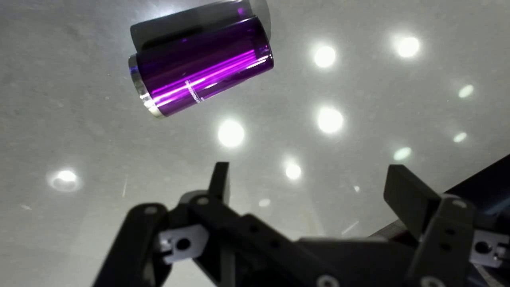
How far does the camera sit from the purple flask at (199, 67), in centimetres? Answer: 33.2 cm
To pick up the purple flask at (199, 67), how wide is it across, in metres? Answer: 0.072 m
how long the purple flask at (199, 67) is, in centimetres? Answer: 15.6 cm
